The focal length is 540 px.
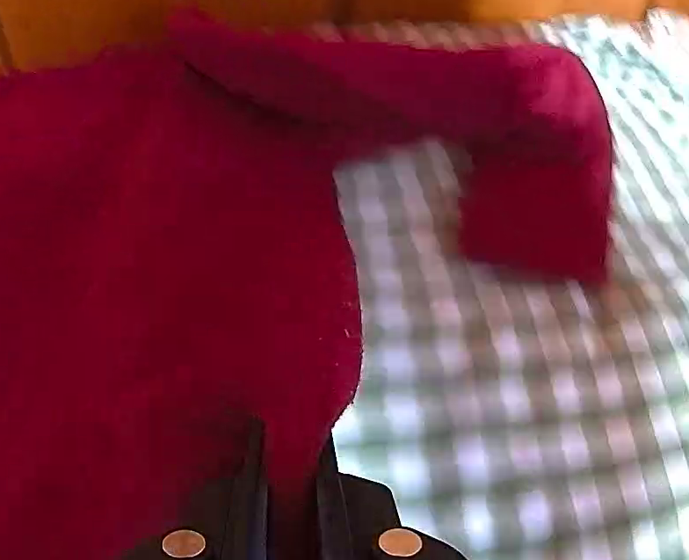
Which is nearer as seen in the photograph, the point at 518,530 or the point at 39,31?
the point at 518,530

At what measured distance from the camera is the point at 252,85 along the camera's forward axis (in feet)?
1.11

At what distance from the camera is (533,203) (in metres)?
0.32

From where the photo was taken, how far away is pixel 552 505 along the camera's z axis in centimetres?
21.6

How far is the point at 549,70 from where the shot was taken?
32.9cm

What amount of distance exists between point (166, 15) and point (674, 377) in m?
0.55

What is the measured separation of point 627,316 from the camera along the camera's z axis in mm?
286

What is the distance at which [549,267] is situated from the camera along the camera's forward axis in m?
0.30

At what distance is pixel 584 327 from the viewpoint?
0.28 metres

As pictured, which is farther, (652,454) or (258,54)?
(258,54)

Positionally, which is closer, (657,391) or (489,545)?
(489,545)

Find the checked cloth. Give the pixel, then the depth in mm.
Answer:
(685, 335), 278 mm

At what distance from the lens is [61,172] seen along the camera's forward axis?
293mm

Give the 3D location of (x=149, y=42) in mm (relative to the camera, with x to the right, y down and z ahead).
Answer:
(-204, -261, 522)

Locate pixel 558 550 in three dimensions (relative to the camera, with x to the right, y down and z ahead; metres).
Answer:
(0.097, 0.115, 0.203)

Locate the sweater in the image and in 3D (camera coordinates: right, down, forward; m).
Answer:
[7,300], at (-0.168, 0.009, 0.235)

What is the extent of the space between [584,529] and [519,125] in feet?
0.81

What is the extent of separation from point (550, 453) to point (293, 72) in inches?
10.61

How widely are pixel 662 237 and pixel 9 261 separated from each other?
0.41 m
